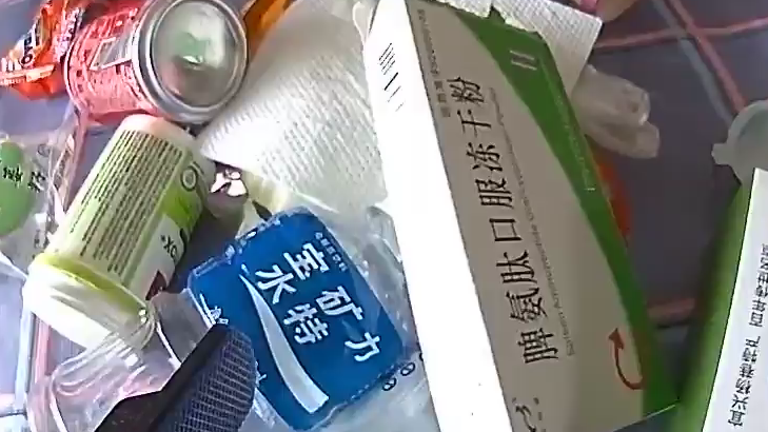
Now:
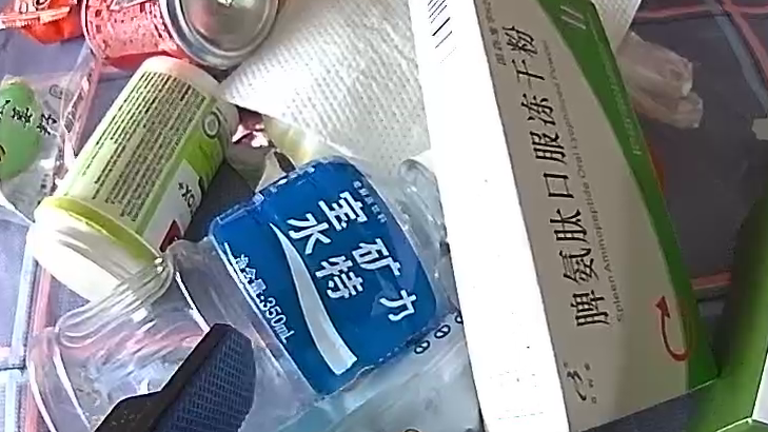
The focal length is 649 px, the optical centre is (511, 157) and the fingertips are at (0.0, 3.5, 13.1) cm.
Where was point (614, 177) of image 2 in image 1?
[564, 215]
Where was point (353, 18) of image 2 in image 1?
[317, 70]
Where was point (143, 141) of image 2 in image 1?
[125, 198]
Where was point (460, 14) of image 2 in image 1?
[407, 69]
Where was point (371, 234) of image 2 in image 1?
[333, 282]
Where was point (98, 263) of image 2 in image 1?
[89, 315]
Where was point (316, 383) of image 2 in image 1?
[292, 420]
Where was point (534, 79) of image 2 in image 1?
[480, 127]
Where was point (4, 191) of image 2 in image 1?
[0, 246]
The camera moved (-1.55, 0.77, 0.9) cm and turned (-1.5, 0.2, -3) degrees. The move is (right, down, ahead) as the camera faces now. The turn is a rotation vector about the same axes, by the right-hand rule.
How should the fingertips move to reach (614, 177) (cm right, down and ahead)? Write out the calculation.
In image 1: (564, 215)
Lens distortion: small
Corrected for the turn = (564, 215) rotated by (1.5, -0.2, 3) degrees = (559, 201)
Shift in x = 559 - 614 = -55 px
Pixels from centre = 559 - 511 = 48 px
Depth = (focal length * move right - pixels from centre * move ahead) / shift = (649 * (-1.55) - 48 * 0.9) / (-55) = (-1005.95 - 43.2) / (-55) = -1049.15 / (-55) = 19.1 cm
Right of the camera = (x - centre x) * depth / focal length = (614 - 511) * 19.1 / 649 = 3.0 cm
Down from the camera = (y - centre y) * depth / focal length = (177 - 157) * 19.1 / 649 = 0.6 cm
Offset = (right, down, depth) - fingertips = (3.0, 0.6, 19.1) - (0.0, 3.5, 13.1) = (3.0, -2.9, 6.0) cm
Between the fingers? no
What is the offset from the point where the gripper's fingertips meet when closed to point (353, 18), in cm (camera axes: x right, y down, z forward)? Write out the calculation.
In image 1: (317, 70)
Lens distortion: small
Corrected for the turn = (317, 70) rotated by (1.5, -0.2, 3) degrees = (319, 42)
Shift in x = 319 - 353 = -34 px
Pixels from centre = 319 - 511 = -192 px
Depth = (focal length * move right - pixels from centre * move ahead) / shift = (649 * (-1.55) - (-192) * 0.9) / (-34) = (-1005.95 - (-172.8)) / (-34) = -833.15 / (-34) = 24.5 cm
Right of the camera: about -6.2 cm
Down from the camera: about -5.5 cm
Offset = (right, down, depth) - fingertips = (-6.2, -5.5, 24.5) - (0.0, 3.5, 13.1) = (-6.2, -9.0, 11.4) cm
Between the fingers? no
